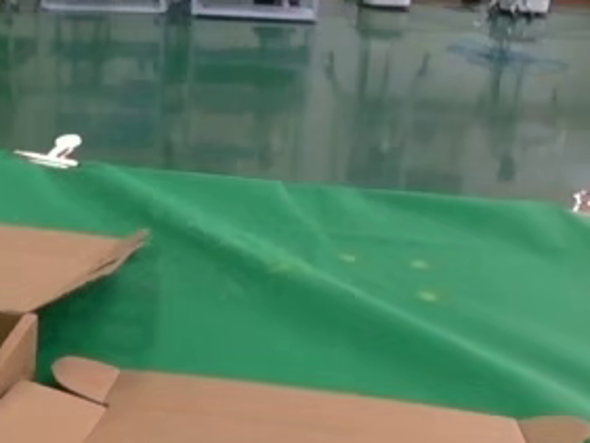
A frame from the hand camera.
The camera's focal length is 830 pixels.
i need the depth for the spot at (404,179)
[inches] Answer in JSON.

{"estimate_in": 118.2}

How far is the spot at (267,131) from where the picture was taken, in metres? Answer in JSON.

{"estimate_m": 3.380}

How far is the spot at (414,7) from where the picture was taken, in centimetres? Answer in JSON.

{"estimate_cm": 570.8}

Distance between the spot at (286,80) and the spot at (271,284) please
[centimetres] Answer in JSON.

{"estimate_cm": 349.3}

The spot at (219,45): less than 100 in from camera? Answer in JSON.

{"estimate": false}

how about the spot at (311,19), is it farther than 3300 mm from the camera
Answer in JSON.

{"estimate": true}

